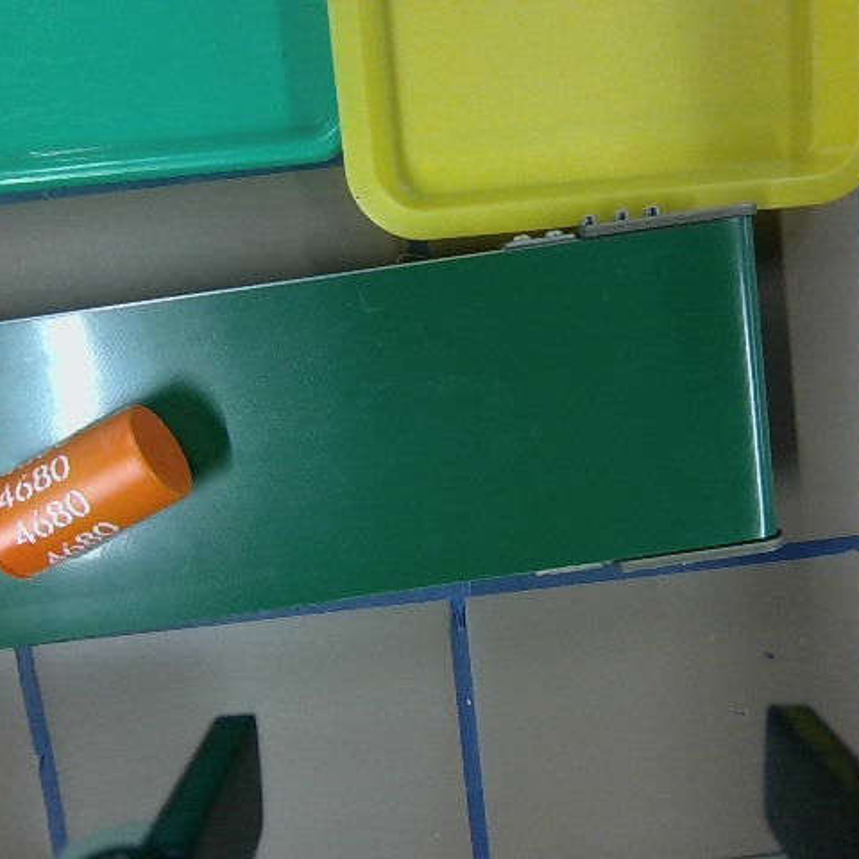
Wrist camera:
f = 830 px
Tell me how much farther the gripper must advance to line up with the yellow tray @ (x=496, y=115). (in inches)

11.4 inches along the approach axis.

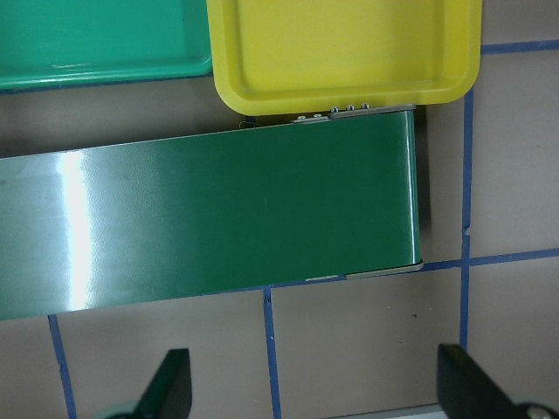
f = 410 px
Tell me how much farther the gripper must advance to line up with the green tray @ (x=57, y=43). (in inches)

10.3 inches along the approach axis.

